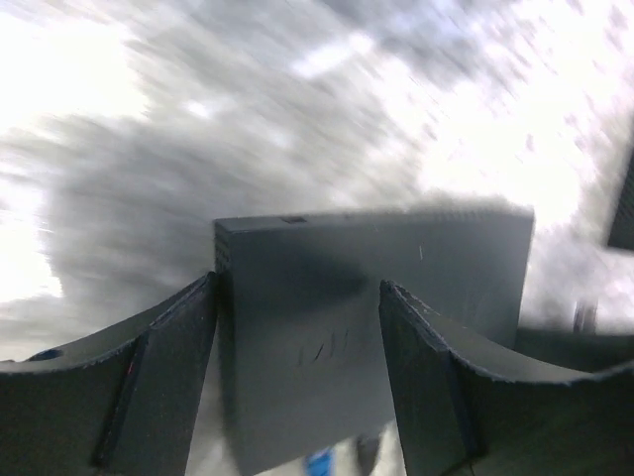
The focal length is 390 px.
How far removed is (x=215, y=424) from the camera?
0.549ft

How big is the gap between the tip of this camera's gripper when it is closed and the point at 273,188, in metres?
0.041

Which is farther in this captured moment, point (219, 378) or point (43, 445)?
point (219, 378)

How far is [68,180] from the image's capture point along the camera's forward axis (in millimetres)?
124

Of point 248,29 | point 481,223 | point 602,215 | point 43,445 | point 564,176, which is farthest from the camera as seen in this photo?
point 602,215

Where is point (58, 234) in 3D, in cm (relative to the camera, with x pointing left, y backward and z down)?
(8.4, -12.6, -0.2)

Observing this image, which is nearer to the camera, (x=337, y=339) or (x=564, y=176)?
(x=337, y=339)

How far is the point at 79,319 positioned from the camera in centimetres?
13.4

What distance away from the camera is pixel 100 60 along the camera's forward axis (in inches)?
4.76

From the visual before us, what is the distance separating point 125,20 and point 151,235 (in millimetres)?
70

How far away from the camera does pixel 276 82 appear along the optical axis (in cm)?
14.8

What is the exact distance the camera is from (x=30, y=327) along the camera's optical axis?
0.418 ft

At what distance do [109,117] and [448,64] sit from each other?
15.0 centimetres

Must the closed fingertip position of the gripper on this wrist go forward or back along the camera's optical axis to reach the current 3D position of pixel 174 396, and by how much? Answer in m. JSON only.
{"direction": "back", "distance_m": 0.046}

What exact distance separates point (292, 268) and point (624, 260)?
0.303 meters

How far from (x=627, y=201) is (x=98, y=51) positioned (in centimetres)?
32.8

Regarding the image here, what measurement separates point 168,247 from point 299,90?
0.079 meters

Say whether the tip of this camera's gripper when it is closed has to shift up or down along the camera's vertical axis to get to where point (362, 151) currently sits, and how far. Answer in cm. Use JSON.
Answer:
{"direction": "up", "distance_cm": 5.7}

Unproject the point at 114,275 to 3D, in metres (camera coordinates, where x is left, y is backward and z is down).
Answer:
(0.071, -0.136, 0.012)

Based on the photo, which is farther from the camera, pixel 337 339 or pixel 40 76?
pixel 337 339

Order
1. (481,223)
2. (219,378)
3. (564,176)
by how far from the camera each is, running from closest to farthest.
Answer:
(219,378), (481,223), (564,176)

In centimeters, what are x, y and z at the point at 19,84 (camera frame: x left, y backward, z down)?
(8.7, -11.3, -4.6)

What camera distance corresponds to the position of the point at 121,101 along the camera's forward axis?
0.126 meters

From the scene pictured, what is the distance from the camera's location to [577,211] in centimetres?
26.0

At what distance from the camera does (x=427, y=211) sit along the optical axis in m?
0.197

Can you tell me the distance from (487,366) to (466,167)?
0.155m

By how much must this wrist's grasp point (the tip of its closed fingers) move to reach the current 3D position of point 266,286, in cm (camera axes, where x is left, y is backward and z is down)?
(1.1, 1.2, -0.2)
